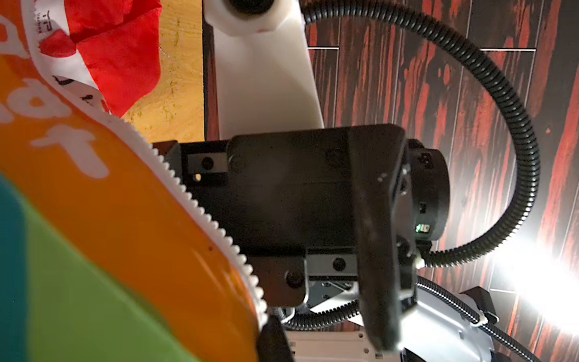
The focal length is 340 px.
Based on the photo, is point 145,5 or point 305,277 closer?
point 305,277

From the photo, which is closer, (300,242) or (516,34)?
(300,242)

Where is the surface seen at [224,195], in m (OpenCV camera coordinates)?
(-0.028, 0.005, 0.144)

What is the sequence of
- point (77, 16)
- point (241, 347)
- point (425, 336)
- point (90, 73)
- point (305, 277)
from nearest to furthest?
1. point (241, 347)
2. point (305, 277)
3. point (77, 16)
4. point (90, 73)
5. point (425, 336)

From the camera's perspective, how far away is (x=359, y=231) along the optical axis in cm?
10.8

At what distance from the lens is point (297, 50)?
137mm

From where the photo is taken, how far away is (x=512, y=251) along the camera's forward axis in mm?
763

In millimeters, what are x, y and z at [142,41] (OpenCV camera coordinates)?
(-150, -132, 322)

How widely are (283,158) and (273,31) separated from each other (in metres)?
0.05

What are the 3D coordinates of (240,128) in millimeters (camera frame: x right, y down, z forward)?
(-23, -23, 153)

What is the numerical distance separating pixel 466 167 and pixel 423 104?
0.14 m

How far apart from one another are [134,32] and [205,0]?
0.764ft

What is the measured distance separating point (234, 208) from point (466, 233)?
72.2 centimetres

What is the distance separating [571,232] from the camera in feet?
2.42

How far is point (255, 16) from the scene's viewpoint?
128mm

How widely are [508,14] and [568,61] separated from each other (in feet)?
0.42

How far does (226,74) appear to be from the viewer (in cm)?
14.2

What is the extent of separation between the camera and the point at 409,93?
67.0 centimetres

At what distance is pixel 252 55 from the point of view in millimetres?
138

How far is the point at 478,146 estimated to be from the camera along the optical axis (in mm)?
693

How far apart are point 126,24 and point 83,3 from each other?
47 millimetres

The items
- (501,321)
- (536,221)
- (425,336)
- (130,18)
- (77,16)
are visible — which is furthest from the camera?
(501,321)

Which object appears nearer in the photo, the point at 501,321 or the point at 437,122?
the point at 437,122
